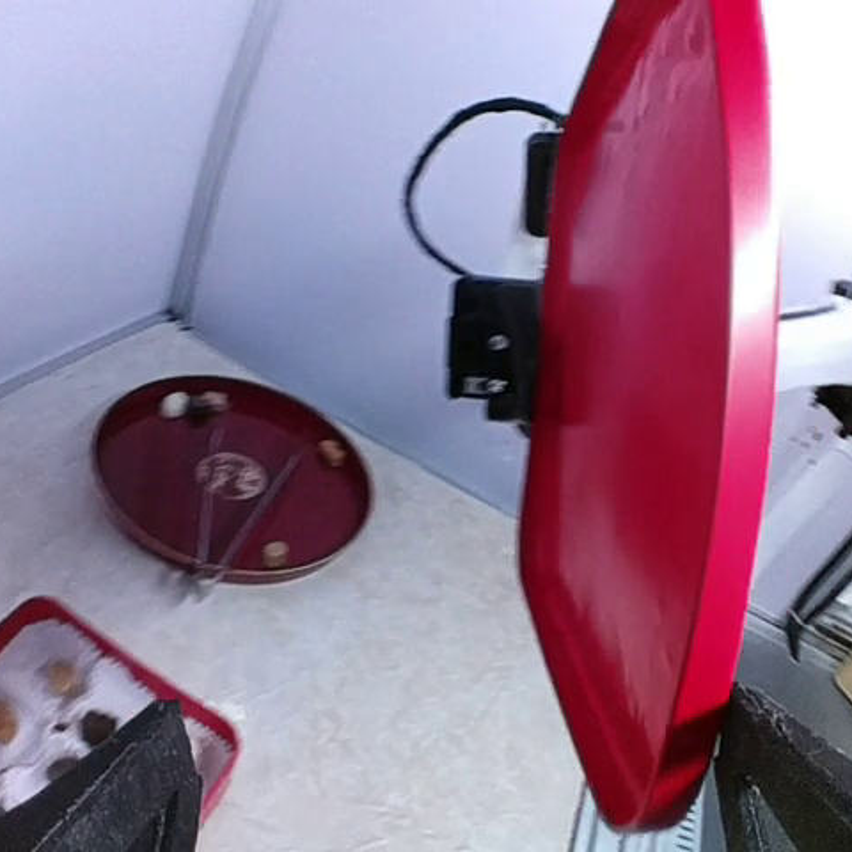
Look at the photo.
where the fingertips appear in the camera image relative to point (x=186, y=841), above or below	above
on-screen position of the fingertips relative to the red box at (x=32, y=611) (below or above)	below
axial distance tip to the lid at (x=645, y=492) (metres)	0.037
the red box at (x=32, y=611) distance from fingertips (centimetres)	41.1
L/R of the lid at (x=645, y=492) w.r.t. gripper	right
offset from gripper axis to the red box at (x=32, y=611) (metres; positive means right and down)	(-0.296, 0.192)
